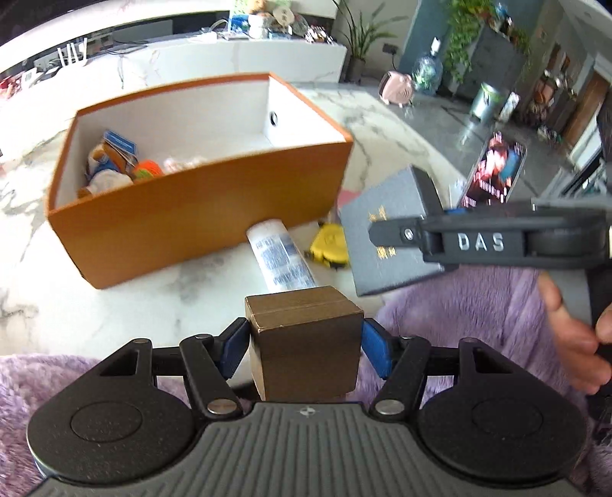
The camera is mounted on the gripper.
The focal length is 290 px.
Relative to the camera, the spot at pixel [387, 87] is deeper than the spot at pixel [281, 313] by 63.8 inches.
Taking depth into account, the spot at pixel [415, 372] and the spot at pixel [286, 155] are 10.0 inches apart.
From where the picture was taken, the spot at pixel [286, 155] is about 11.0 inches away.
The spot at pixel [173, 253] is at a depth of 11.3 inches.
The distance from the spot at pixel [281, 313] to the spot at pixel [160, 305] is 8.0 inches.
